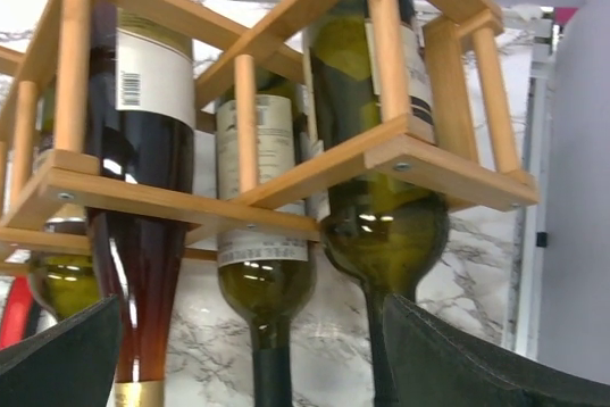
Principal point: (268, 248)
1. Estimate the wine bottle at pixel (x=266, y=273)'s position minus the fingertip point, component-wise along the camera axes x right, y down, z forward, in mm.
(5, -3, 157)
